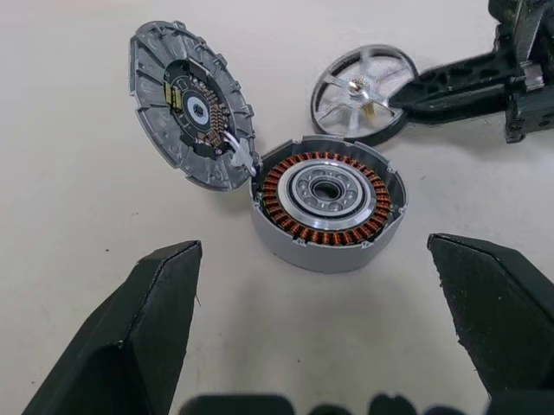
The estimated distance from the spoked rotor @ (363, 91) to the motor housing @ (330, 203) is 4 inches.
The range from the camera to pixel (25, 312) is 7 inches.
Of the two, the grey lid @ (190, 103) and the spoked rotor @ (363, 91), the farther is the spoked rotor.
